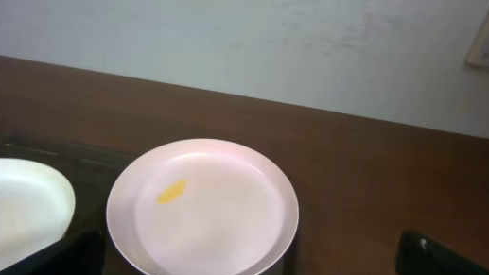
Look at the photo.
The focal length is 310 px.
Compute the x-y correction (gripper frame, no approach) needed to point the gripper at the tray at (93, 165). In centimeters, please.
The alignment correction needed for the tray at (93, 165) in the gripper frame is 19 centimeters to the left and 12 centimeters down.
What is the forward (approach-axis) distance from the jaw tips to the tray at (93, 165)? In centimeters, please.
To be level with the tray at (93, 165), the gripper must still advance 25 centimeters.
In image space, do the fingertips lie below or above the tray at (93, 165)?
The fingertips appear below the tray at (93, 165) in the picture.
